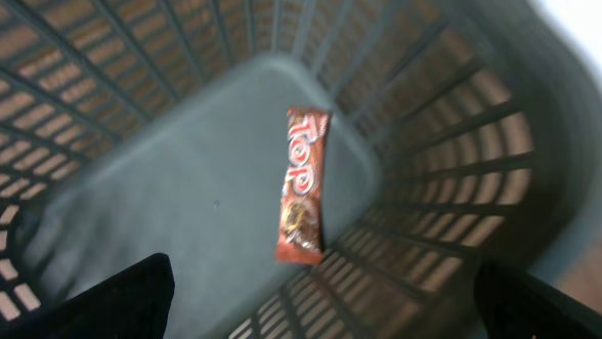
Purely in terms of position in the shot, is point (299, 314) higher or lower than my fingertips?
lower
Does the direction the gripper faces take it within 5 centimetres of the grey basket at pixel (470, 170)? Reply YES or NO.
NO
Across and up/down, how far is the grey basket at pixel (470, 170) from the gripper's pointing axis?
right by 11.3 centimetres, down by 4.9 centimetres
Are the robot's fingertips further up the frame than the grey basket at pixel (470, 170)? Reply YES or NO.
NO
